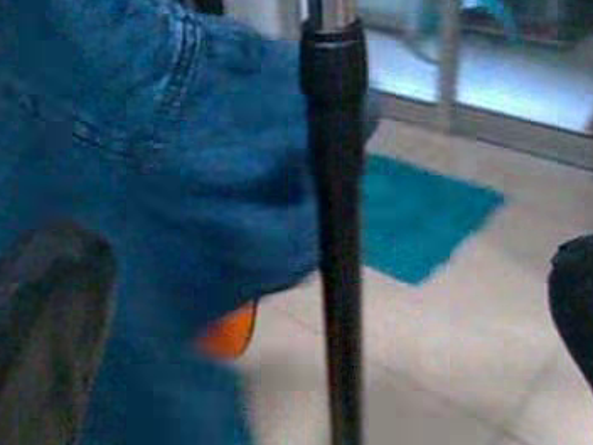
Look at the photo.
Of point 2,351 and point 106,305, the one in front from the camera's view is point 2,351.
As the crow flies, point 2,351 to point 106,305 is 1.2 inches.
Of point 152,150 and point 590,353, the one nearer the lens is point 590,353.
A straight line from point 152,150 to point 150,31 would be 1.9 inches long.
A straight line from point 66,297 to point 327,88 would be 8.7 inches long.
Point 150,31 has a depth from the camera of 10.6 inches.
Depth comparison of point 327,88 and point 66,297: the farther is point 327,88.
